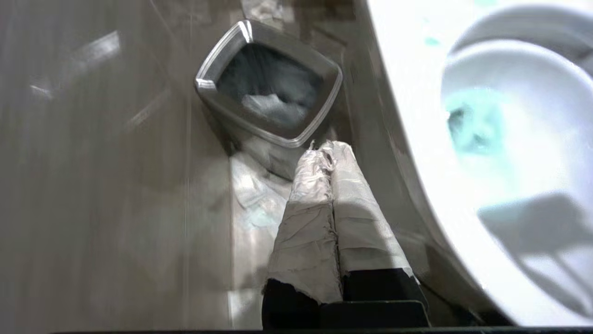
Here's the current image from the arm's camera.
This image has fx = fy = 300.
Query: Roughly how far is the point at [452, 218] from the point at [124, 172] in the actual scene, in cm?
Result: ~35.8 centimeters
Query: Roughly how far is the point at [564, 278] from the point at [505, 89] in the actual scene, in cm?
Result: ~30.5 centimeters
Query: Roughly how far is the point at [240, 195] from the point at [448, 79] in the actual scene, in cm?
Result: ~51.4 centimeters
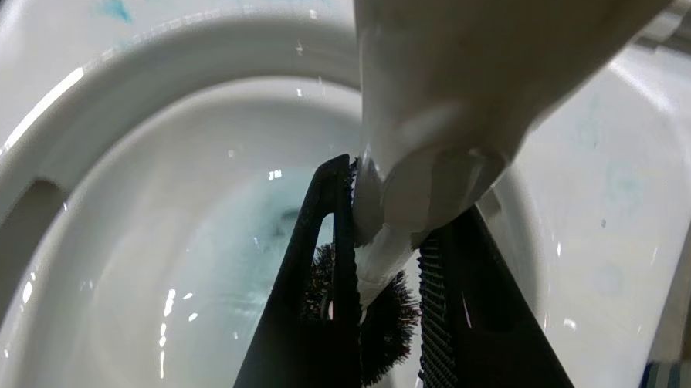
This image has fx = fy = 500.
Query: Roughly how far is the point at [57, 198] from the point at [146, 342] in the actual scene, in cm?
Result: ~12.4 centimeters
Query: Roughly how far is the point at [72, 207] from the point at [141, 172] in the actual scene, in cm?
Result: ~5.0 centimeters
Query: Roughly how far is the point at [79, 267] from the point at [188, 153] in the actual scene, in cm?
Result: ~10.5 centimeters
